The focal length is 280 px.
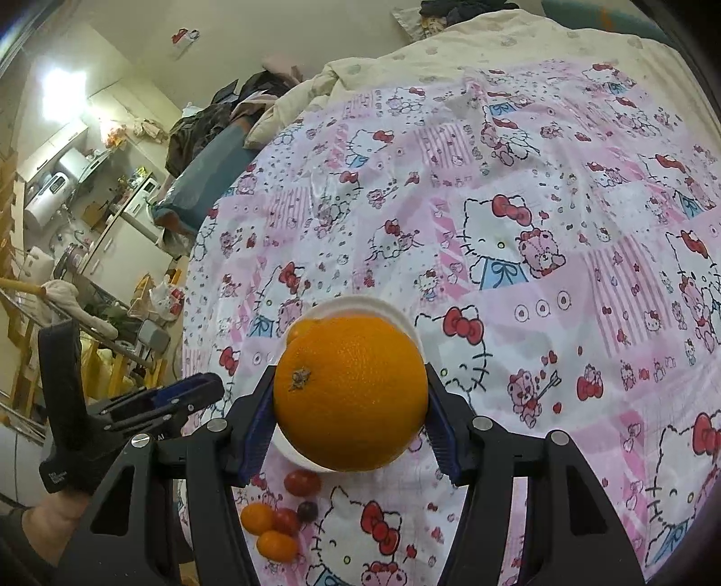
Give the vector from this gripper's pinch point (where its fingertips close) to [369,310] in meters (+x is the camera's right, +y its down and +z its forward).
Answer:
(0.022, -0.025, 0.184)

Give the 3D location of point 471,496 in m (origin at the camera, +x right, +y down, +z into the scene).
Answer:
(0.028, 0.046, 0.048)

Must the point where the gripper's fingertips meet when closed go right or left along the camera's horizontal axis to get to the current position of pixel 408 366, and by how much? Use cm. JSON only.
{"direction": "right", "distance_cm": 2.0}

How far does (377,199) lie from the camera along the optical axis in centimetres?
40.4

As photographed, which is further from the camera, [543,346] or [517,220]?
[517,220]

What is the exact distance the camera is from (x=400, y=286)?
1.039 ft

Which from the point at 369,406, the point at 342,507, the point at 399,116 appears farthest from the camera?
the point at 399,116

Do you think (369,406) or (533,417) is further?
(533,417)

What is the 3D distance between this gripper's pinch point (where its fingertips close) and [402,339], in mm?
39

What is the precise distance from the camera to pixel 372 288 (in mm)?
338

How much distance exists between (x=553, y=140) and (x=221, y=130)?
0.868 metres

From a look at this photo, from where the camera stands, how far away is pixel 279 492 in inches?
10.08

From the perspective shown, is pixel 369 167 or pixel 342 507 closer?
pixel 342 507

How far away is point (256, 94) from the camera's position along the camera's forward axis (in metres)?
0.843

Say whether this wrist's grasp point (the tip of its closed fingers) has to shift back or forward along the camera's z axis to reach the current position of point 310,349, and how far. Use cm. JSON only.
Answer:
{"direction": "back", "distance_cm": 3.1}

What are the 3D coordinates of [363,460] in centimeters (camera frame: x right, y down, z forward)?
(0.5, 5.6, 8.6)

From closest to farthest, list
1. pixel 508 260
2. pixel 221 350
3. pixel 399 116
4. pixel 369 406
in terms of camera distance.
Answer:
pixel 369 406 < pixel 508 260 < pixel 221 350 < pixel 399 116

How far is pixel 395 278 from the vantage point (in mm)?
326

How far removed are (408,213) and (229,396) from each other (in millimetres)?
355

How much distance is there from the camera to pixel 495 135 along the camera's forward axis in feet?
1.006

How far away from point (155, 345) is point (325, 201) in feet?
5.829

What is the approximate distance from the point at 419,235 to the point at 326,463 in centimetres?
30.4

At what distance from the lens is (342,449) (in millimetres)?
84

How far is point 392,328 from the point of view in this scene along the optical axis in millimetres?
107

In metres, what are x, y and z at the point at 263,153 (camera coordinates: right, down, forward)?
(-0.205, -0.352, 0.581)

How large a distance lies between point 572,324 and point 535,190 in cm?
17.4

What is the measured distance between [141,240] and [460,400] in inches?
113.11
